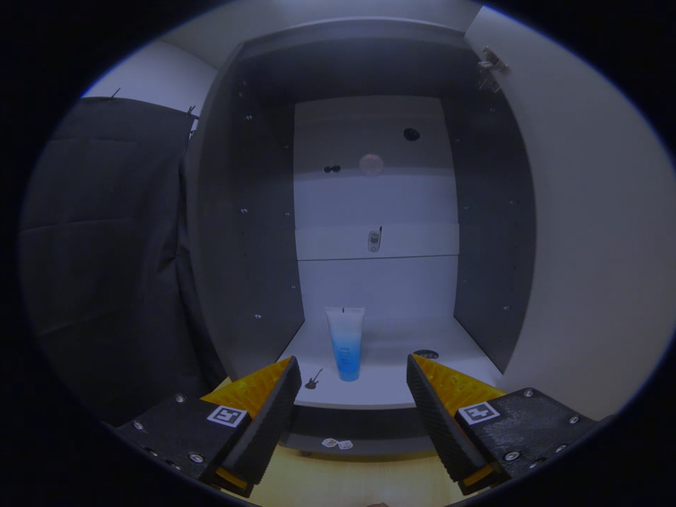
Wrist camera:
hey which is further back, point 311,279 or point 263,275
point 311,279
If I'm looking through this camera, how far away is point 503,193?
234 mm
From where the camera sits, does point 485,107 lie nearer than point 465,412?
nope
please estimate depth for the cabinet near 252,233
296 mm
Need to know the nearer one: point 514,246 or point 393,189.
point 514,246
